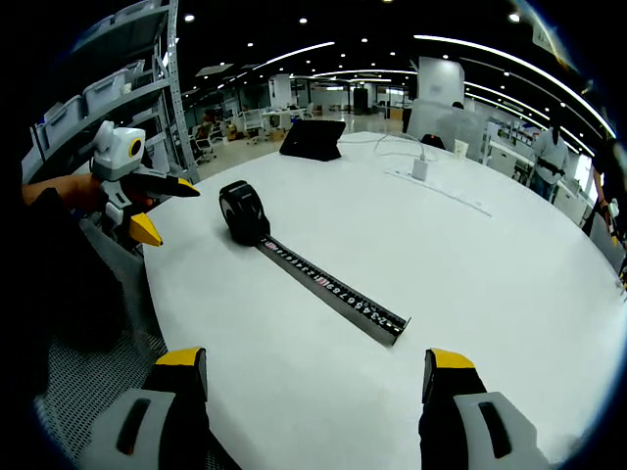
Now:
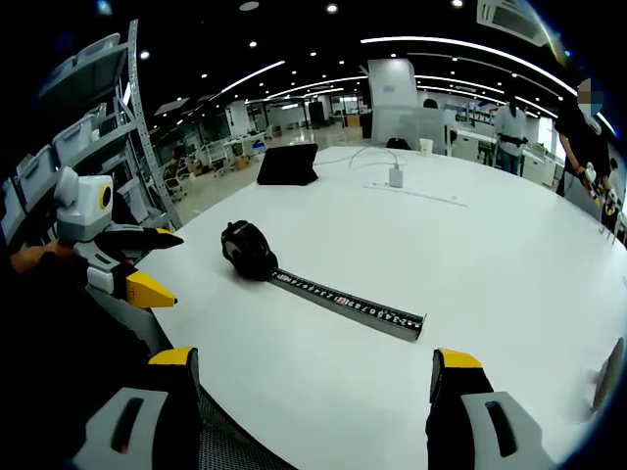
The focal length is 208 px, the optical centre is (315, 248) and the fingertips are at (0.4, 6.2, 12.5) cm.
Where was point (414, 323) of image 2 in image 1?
[393, 325]
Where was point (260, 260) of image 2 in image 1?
[250, 224]
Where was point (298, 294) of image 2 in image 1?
[280, 265]
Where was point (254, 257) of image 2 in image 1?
[245, 219]
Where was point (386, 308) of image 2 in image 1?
[367, 301]
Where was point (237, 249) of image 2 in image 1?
[230, 208]
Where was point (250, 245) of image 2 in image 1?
[242, 206]
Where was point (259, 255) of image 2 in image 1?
[250, 217]
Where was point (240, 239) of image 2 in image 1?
[234, 198]
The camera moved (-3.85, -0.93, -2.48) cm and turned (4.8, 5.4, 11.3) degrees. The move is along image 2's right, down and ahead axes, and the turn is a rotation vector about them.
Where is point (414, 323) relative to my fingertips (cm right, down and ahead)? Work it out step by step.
Match in image 1: (393, 325)
Lens distortion: too large to triangulate
Depth by eye ~ 20.3 cm
Right of the camera ~ 11.0 cm
Down from the camera ~ 8.4 cm
From the fingertips = (right, down, depth) - fingertips = (11.0, 8.4, 20.3) - (0.4, 6.2, 12.5) = (10.6, 2.2, 7.8) cm
Between the fingers? no
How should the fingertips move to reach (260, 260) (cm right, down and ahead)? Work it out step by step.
Match in image 1: (250, 224)
Lens distortion: small
Corrected for the turn = (250, 224) rotated by (-4.8, -5.4, -11.3) degrees = (226, 256)
Disparity in x = 226 - 260 = -34 px
Pixels from centre = 226 - 315 = -89 px
Depth = (focal length * move right - pixels from centre * move ahead) / disparity = (208 * (-3.85) - (-89) * (-2.48)) / (-34) = (-800.8 - 220.72) / (-34) = -1021.52 / (-34) = 30.0 cm
Right of the camera ~ -8.3 cm
Down from the camera ~ 1.8 cm
From the fingertips = (right, down, depth) - fingertips = (-8.3, 1.8, 30.0) - (0.4, 6.2, 12.5) = (-8.7, -4.4, 17.5) cm
Between the fingers? no
